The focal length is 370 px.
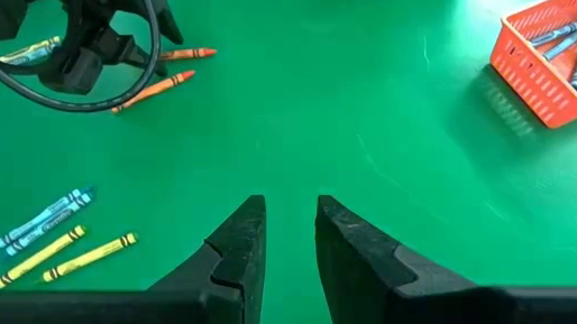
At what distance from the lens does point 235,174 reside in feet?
1.077

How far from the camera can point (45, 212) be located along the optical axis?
0.993 feet

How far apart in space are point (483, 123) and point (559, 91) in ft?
0.202

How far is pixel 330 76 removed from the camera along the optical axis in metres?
0.373

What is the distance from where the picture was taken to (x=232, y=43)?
0.389 m

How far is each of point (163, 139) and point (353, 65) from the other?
0.205m

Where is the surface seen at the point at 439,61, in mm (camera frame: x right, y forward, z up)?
(154, 383, 104)

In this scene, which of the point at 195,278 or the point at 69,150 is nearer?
the point at 195,278

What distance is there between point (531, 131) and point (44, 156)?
1.505 feet

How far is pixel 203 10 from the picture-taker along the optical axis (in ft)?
1.339

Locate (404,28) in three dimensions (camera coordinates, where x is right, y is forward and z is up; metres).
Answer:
(0.125, 0.400, 0.145)

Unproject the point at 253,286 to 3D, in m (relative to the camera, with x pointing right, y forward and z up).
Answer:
(-0.007, 0.070, -0.024)

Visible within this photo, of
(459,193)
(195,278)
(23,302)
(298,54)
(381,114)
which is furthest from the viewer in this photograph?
(298,54)

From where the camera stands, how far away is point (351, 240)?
79 mm

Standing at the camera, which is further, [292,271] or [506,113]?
[506,113]

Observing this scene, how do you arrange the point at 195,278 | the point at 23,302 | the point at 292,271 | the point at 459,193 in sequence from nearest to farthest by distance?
the point at 23,302, the point at 195,278, the point at 292,271, the point at 459,193

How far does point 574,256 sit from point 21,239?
1.489 feet

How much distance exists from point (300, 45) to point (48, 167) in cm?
27.8

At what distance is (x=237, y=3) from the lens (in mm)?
413

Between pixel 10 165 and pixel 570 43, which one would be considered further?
pixel 570 43

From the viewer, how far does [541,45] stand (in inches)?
15.11

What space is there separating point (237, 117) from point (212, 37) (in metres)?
0.107

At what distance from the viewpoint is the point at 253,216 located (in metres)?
0.090
